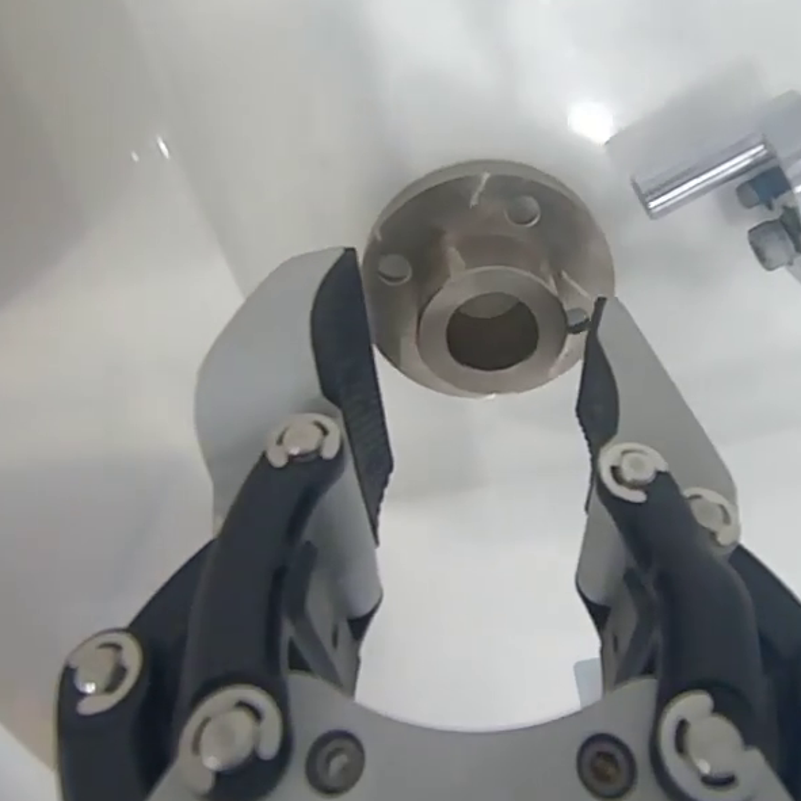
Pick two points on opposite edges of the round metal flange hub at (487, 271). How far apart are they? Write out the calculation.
Real span ≈ 4.9 cm
Edge pixels: (468, 163), (509, 391)
Span in the image = sqrt((509 - 468)^2 + (391 - 163)^2) = 232 px
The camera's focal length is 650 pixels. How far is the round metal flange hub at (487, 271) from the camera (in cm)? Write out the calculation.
Distance = focal length * real span / span in the image = 650 * 4.9 / 232 = 13.7 cm
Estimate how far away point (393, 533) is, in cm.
19.0
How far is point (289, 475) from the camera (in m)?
0.09
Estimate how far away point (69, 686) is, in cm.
7.0
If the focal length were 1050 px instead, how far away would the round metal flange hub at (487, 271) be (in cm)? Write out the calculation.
Distance = focal length * real span / span in the image = 1050 * 4.9 / 232 = 22.2 cm
